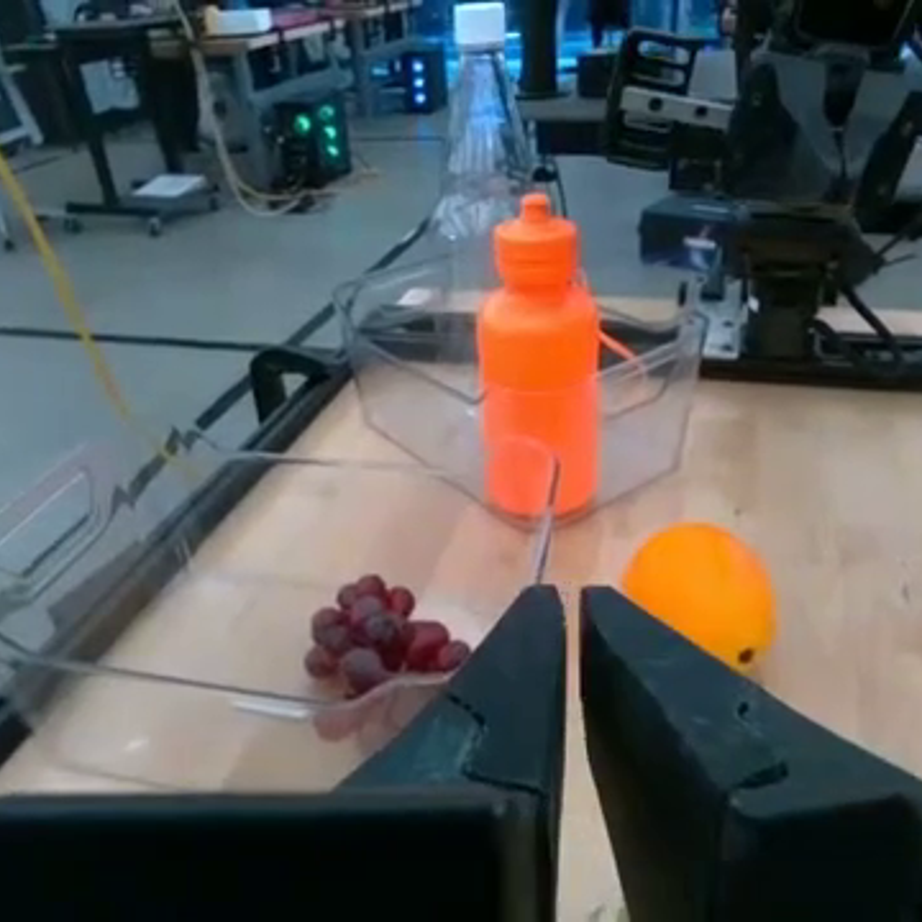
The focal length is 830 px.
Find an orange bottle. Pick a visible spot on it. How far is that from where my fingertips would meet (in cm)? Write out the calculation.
Where the fingertips would meet: pixel (567, 615), depth ≈ 11.0 cm
Orange bottle: pixel (539, 316), depth ≈ 46.1 cm
Ahead = object depth - fingertip depth = 46.1 - 11.0 = 35.1 cm
Right of the fingertips ≈ 1.7 cm
Down from the fingertips ≈ -10.4 cm
Straight-line distance = √(ahead² + right² + down²) = √(35.1² + 1.7² + (-10.4)²) = 36.6 cm
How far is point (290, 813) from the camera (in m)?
0.035
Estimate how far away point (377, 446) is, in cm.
62.4
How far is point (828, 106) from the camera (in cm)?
33.8
